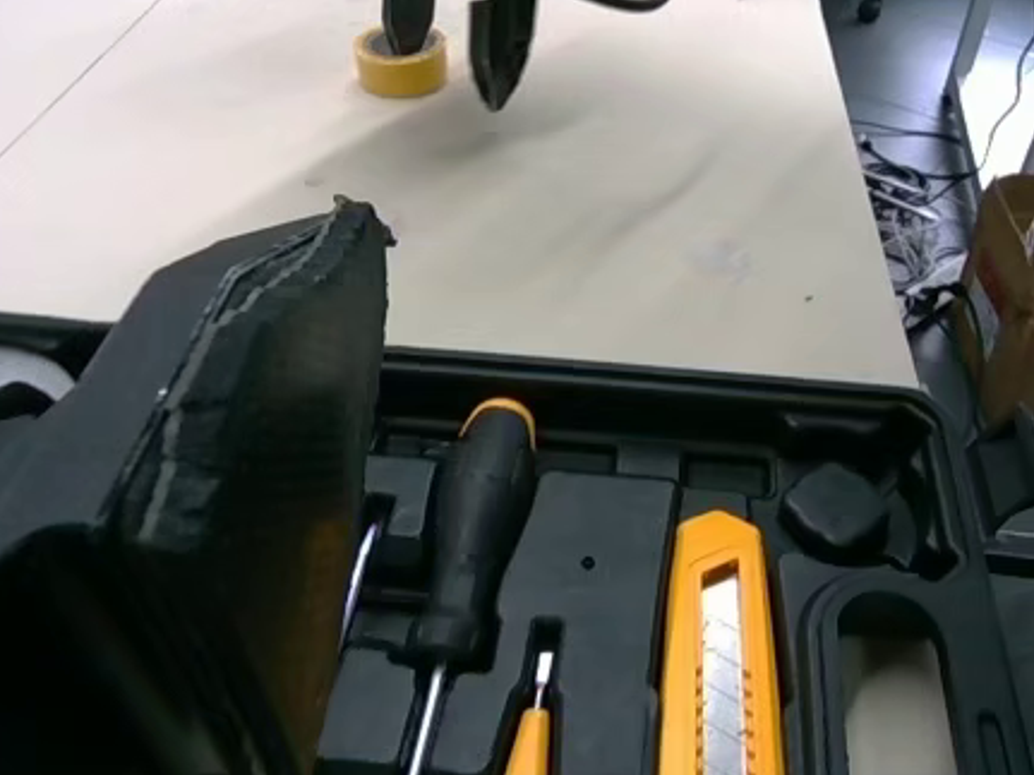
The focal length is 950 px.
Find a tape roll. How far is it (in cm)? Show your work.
Position in the image: (397, 77)
Edges: (356, 63), (445, 63)
Size in pixels = 445 − 356 = 89 px
Actual size ≈ 4.5 cm
Distance = focal length × actual size / size in pixels = 950 × 4.5 / 89 = 48.0 cm
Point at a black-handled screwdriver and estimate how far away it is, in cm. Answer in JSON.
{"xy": [483, 505], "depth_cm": 25.9}
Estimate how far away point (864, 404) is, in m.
0.278
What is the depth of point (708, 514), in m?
0.260
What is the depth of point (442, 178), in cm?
43.4
